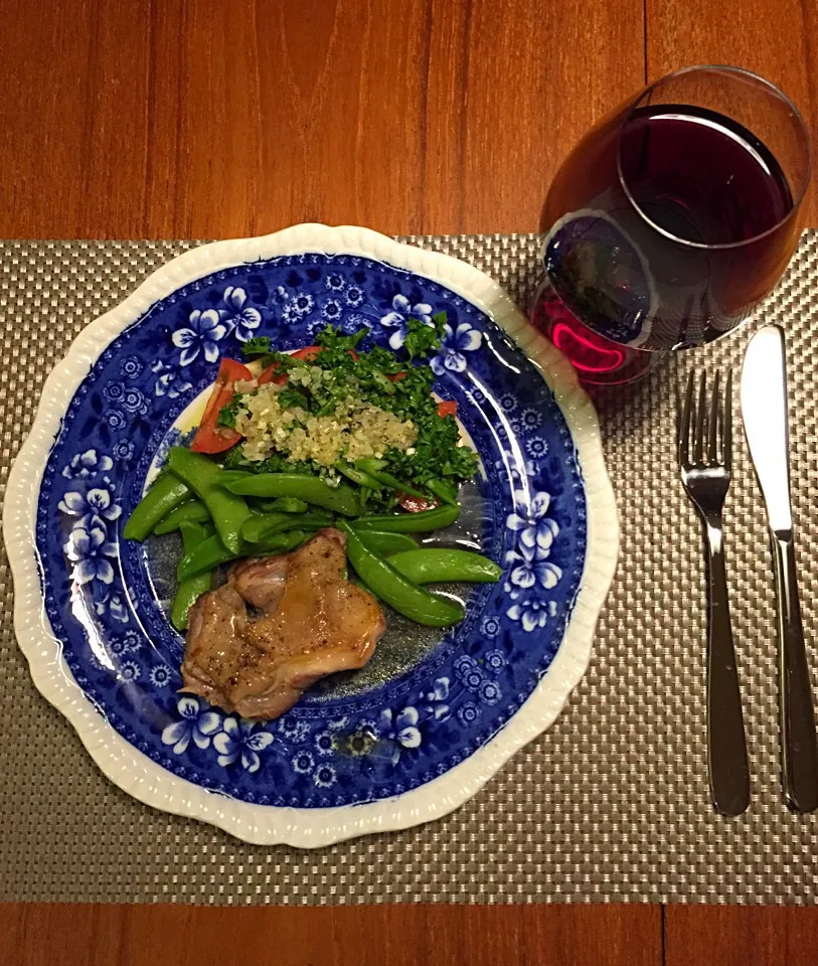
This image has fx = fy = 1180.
Estimate the actual length of the silver fork at [710, 500].
=> approx. 7.5 inches
Does the wine glass at [671, 220] have a width larger than 4.9 inches?
=> no
Determine the length of the wine glass at [671, 220].
=> approx. 4.9 inches
How far does the green snap pea at [300, 490] lie from the point of view of this shot?
=> approx. 19.8 inches
How far is the cooked chicken steak at [279, 629] from where the picture was taken?
=> approx. 19.7 inches
